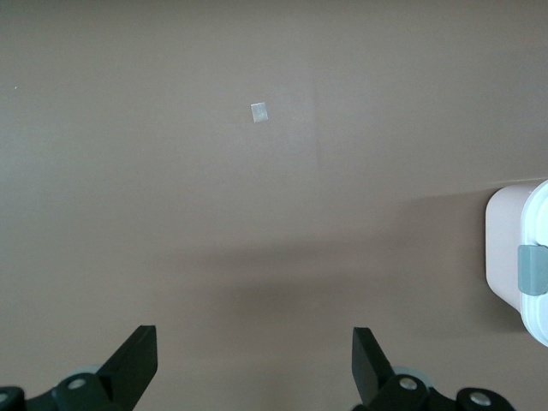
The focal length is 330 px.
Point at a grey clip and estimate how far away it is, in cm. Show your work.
Pixel: (532, 256)
Edges: (533, 246), (533, 295)
Size in the image = 295 - 246 = 49 px
True size ≈ 6.4 cm
Depth = focal length · true size / size in the image = 330 · 6.4 / 49 = 43.1 cm
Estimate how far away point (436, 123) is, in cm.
55.0
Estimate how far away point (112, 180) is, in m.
0.579
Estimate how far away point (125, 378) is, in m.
0.121
